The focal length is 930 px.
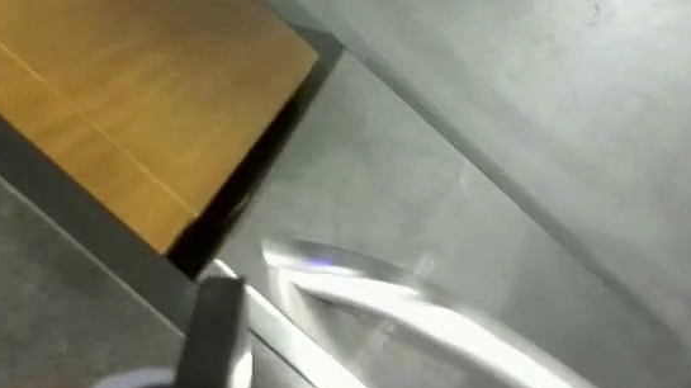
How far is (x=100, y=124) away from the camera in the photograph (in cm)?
48.4

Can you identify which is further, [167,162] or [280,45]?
[280,45]

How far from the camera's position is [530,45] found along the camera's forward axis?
1168 mm

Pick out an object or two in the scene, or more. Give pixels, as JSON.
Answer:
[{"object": "metal handle", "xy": [535, 379]}]

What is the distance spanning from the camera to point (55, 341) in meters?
0.342

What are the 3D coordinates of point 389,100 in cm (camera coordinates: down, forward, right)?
(-11.5, 115.6, 5.5)

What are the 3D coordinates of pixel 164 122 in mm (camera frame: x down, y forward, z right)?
(-42, 545, -106)

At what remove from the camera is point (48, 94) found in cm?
46.3

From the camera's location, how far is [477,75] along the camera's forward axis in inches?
46.59

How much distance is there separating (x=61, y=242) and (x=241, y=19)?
62.0cm

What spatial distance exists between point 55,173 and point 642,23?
961 mm

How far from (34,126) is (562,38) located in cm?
86.0

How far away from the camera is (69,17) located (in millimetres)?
578

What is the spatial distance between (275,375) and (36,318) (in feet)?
0.299

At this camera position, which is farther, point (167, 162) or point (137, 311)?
point (167, 162)

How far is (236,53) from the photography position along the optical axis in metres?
0.797

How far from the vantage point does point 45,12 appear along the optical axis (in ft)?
1.814
